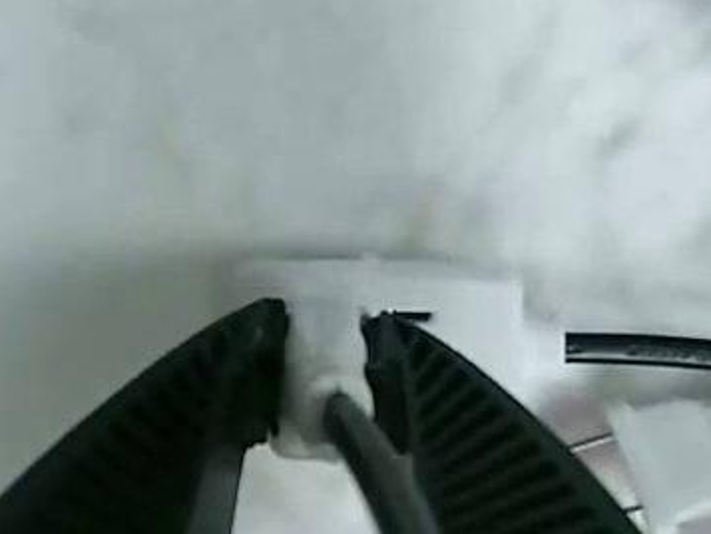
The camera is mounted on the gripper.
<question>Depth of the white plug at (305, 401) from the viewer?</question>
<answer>121 mm</answer>
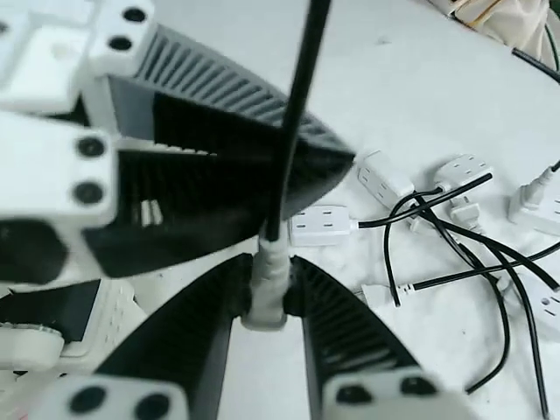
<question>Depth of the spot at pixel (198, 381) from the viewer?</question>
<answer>80 mm</answer>
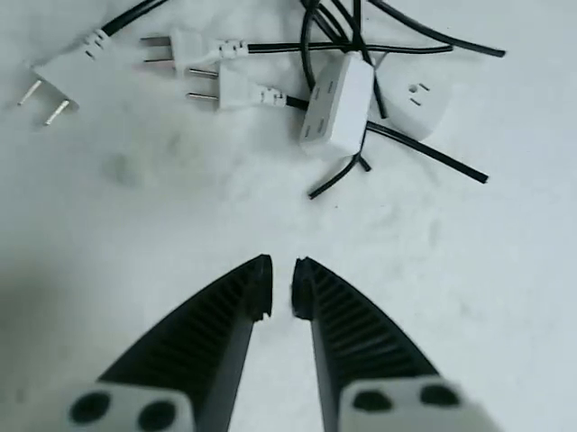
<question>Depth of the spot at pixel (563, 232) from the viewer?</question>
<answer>273 mm</answer>
